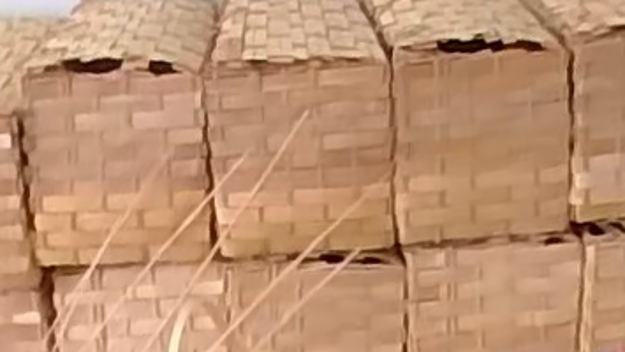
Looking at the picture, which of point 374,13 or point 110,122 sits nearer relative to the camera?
point 110,122

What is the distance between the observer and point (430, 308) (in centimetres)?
110.7

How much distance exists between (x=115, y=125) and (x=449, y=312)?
1.316ft

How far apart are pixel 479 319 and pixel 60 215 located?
455 millimetres

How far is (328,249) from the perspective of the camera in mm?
1095

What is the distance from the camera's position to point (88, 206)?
1076 mm

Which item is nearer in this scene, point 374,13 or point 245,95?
point 245,95

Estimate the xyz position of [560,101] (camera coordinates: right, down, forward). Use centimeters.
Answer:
(24.7, -7.5, 104.4)

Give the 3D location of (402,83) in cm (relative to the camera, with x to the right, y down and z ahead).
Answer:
(8.8, -9.1, 102.6)

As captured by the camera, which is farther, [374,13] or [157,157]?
[374,13]

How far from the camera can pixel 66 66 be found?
1.046 meters

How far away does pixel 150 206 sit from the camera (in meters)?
1.080

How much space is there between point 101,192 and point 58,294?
13.1 cm

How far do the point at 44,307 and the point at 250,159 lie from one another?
0.286m

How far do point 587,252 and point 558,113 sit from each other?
6.03 inches

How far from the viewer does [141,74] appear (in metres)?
1.038

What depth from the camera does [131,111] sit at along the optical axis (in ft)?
3.438

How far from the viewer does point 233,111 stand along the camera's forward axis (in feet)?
3.439

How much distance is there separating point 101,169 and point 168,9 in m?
0.311

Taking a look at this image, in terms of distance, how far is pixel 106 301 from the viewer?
1.125m

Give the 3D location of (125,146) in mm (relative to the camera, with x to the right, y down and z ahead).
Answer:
(-190, -30, 1051)
